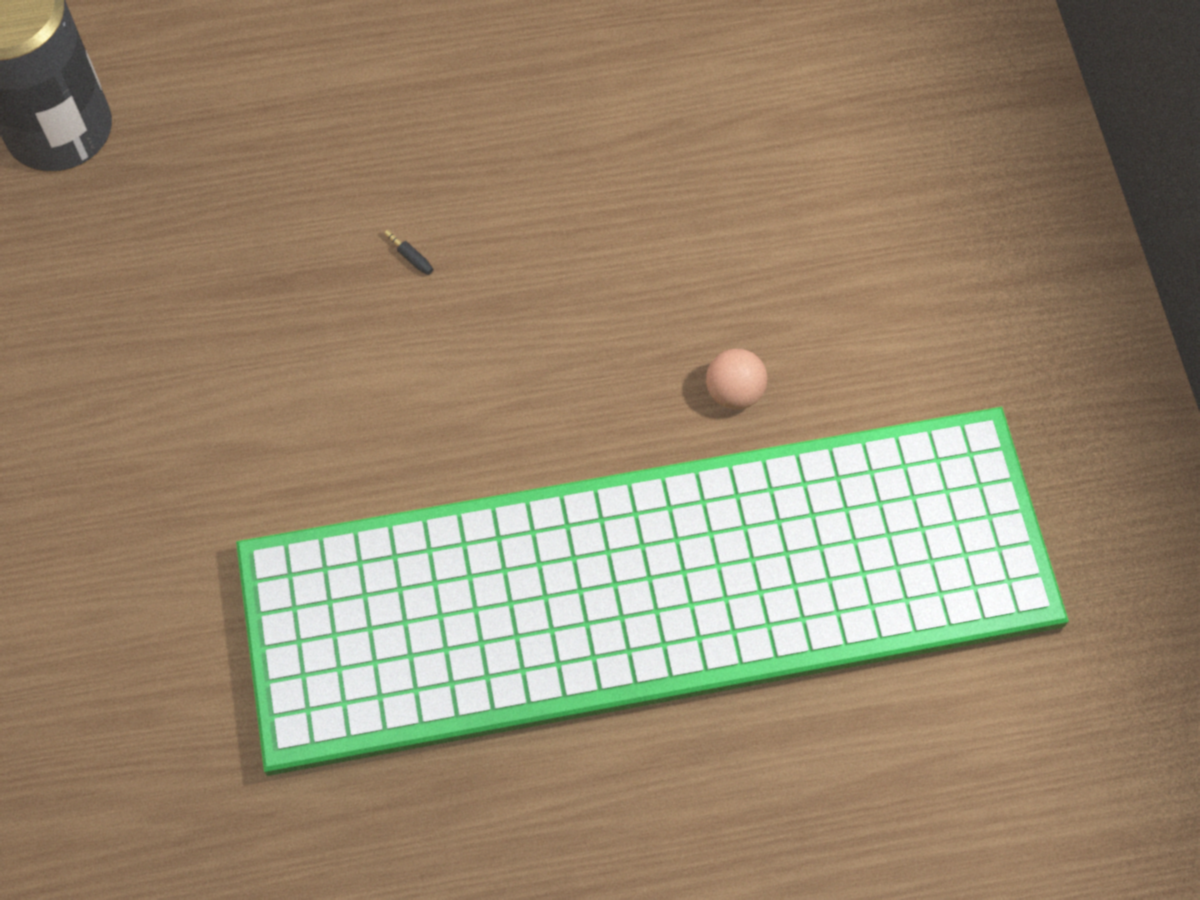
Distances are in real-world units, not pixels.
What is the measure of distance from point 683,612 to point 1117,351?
30.5 cm

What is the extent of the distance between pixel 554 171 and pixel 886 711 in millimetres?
382

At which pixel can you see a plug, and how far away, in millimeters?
(411, 254), 1080 millimeters

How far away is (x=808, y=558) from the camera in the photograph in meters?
0.995

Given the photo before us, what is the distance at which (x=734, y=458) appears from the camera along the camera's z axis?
3.353 feet

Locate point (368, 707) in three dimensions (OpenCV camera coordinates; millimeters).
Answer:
(-121, 135, 960)

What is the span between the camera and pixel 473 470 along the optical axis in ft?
3.390

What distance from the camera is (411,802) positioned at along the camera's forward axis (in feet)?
3.140

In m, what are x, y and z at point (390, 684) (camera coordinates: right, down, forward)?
(-0.110, 0.123, 0.965)

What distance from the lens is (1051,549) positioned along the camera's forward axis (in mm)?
1016

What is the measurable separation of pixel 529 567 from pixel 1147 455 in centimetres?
35.6

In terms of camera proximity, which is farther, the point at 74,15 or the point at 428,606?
the point at 74,15

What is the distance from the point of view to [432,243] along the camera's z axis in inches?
43.00

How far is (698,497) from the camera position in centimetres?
100.9

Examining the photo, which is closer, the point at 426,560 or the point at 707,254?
the point at 426,560

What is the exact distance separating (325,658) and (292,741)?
1.85 inches

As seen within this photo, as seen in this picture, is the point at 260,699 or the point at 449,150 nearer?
the point at 260,699

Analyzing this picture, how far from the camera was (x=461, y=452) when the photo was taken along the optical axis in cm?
103.8

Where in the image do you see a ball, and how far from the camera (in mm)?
(736, 379), 1021 mm
